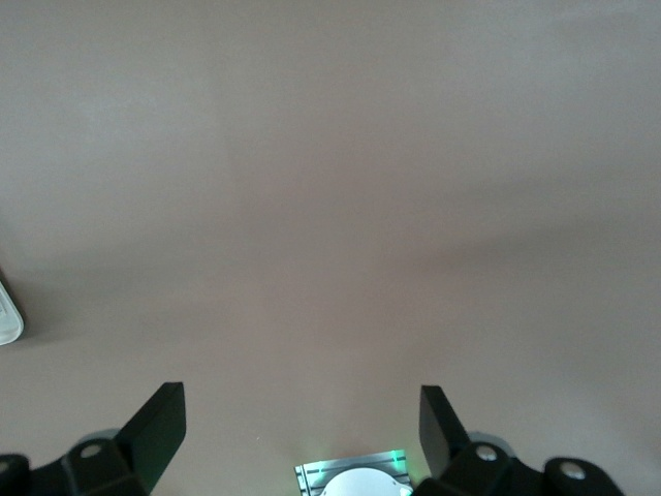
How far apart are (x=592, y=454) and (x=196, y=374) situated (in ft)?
2.30

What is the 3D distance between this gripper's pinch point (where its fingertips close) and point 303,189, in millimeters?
421

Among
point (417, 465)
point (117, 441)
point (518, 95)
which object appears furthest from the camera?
point (417, 465)

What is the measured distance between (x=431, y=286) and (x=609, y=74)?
0.37 m

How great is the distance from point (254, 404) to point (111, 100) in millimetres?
500

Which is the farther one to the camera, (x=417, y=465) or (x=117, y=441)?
(x=417, y=465)

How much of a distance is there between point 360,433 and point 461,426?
62.0 cm

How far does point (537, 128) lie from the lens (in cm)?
54.0

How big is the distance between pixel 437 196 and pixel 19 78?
22.58 inches

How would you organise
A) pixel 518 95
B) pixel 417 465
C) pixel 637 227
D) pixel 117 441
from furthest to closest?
pixel 417 465, pixel 637 227, pixel 518 95, pixel 117 441

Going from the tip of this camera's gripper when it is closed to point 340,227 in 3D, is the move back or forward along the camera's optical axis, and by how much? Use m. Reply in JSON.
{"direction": "forward", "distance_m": 0.411}

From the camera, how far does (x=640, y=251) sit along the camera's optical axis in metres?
0.59

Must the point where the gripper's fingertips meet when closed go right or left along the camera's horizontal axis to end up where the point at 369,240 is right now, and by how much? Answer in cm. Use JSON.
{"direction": "right", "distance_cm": 6.3}

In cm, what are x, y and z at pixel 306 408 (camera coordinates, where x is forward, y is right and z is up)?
(66.4, -4.5, -26.5)

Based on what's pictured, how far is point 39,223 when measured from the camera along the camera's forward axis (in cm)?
56.7

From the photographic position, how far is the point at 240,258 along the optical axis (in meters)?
0.59

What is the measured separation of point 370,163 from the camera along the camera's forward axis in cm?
55.0

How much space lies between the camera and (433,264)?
0.59m

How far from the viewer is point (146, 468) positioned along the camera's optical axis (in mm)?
118

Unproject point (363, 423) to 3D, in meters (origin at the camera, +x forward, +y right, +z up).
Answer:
(0.675, 0.051, -0.294)

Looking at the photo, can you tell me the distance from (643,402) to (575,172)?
428 mm

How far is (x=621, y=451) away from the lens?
701 mm

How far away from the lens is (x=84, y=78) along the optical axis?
0.51 meters

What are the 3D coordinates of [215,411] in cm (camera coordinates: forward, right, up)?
(66.3, -19.6, -27.0)

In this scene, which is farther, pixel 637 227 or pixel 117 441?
pixel 637 227

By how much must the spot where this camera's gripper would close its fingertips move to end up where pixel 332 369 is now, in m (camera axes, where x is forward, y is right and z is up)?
(0.479, 0.009, -0.133)
